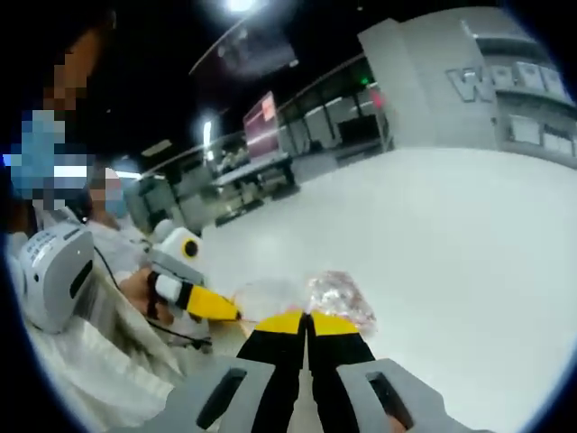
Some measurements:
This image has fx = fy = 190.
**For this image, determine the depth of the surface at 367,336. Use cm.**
13.0 centimeters

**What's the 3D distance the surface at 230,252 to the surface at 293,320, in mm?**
303 millimeters

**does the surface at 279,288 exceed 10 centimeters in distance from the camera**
yes

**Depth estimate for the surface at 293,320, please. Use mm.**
92 millimeters

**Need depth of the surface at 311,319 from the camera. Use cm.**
9.8 centimeters

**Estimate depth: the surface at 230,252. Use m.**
0.362 meters

